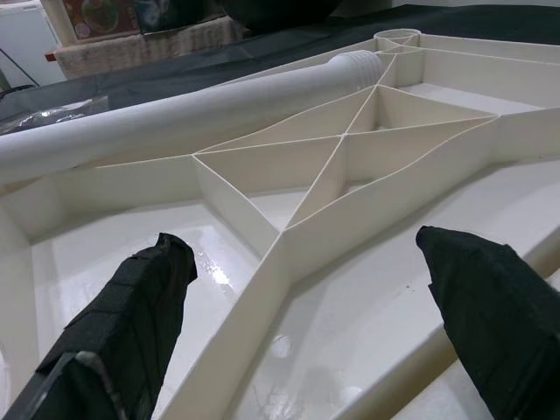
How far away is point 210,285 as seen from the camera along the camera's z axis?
0.179 meters

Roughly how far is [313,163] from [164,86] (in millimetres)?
330

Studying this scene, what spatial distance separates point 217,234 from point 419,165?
0.120m

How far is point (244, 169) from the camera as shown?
231 millimetres

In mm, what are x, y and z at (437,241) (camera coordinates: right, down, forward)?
(39, 9, 90)

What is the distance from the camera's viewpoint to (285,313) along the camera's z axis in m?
0.163

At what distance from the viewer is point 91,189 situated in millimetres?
236

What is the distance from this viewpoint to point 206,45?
951mm

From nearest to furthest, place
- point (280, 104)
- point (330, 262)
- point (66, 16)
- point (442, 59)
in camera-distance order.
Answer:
point (330, 262), point (280, 104), point (442, 59), point (66, 16)

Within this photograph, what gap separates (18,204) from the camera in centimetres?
22.1

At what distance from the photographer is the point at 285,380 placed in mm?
137

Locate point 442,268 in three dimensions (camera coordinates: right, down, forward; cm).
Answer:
(4.0, 1.6, 8.8)

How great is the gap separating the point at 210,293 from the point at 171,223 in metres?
0.064

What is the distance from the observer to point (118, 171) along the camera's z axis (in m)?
0.232

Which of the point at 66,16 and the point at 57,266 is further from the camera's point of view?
the point at 66,16

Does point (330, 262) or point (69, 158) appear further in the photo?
point (69, 158)

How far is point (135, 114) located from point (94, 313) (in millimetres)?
203

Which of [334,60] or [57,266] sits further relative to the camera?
[334,60]

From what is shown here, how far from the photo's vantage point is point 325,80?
0.302 metres

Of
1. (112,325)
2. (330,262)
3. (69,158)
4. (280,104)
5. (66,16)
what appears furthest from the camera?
(66,16)

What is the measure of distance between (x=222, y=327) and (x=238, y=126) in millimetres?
185

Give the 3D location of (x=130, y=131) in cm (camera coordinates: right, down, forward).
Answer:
(-10.1, -4.9, 23.6)

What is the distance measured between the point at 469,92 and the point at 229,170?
247 millimetres
